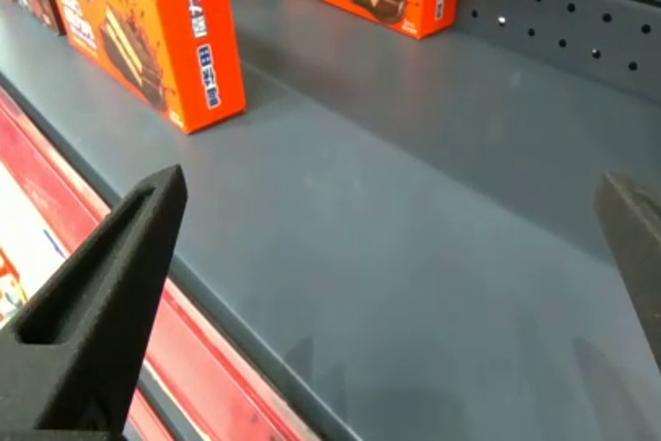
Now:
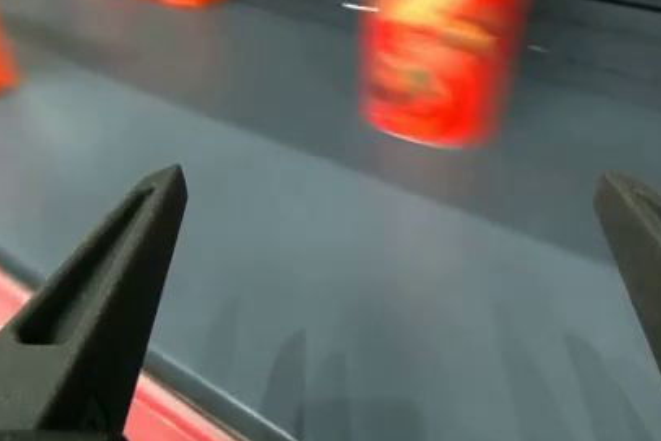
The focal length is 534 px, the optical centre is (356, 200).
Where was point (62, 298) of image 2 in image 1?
on the gripper
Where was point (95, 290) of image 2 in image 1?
on the gripper
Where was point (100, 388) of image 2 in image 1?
on the gripper
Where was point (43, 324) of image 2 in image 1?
on the gripper
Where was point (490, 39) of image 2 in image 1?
out of view
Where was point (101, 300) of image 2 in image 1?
on the gripper
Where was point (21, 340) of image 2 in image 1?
on the gripper
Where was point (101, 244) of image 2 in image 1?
on the gripper
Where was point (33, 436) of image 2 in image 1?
on the gripper
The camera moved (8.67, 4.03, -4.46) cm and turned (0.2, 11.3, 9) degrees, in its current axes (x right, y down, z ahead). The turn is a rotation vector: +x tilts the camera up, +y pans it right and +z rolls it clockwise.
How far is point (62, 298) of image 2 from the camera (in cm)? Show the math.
Match in image 1: it moves with the camera, so can't triangulate
Depth ≈ 8.4 cm
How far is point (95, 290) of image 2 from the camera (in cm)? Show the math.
Match in image 1: it moves with the camera, so can't triangulate
Depth ≈ 8.8 cm
